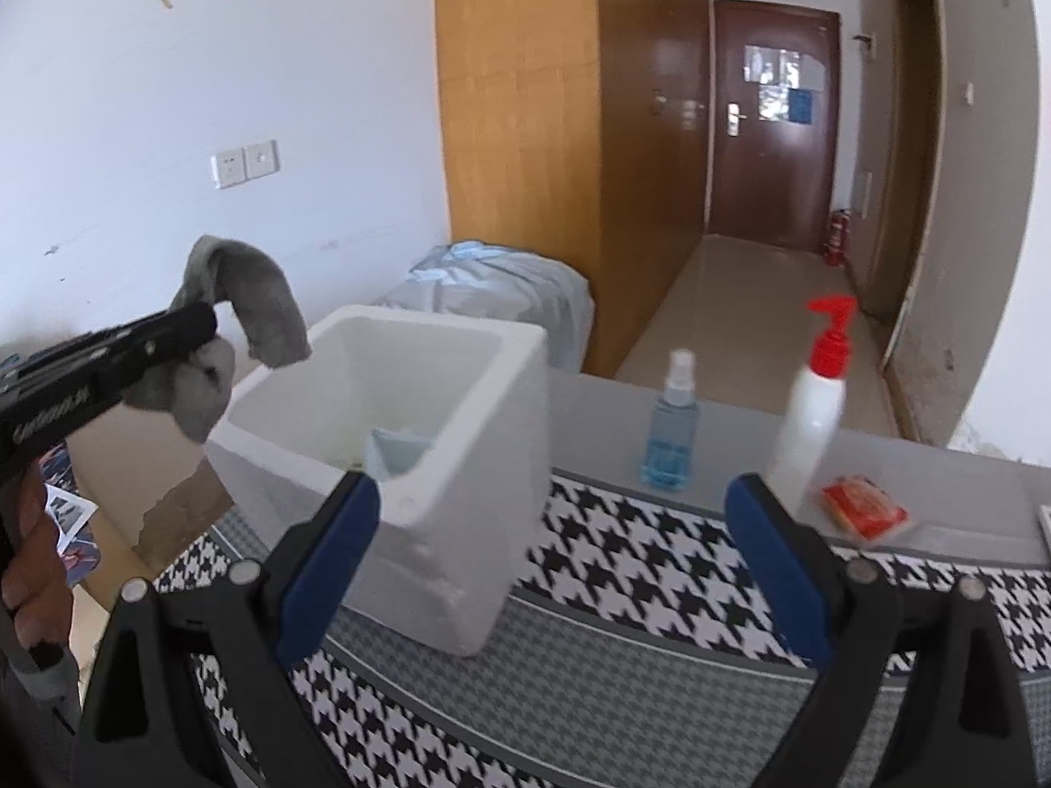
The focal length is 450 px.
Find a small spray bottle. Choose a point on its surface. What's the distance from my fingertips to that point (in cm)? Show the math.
Where the fingertips would meet: at (555, 475), depth ≈ 12.9 cm
Small spray bottle: at (675, 414), depth ≈ 34.1 cm
Ahead = object depth - fingertip depth = 34.1 - 12.9 = 21.2 cm
Right of the fingertips ≈ 9.5 cm
Down from the fingertips ≈ 1.3 cm
Distance = √(ahead² + right² + down²) = √(21.2² + 9.5² + 1.3²) = 23.3 cm
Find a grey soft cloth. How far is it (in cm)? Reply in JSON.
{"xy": [225, 271], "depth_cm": 16.8}
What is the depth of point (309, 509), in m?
0.188
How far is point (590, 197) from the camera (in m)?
1.324
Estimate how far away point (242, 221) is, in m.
0.874
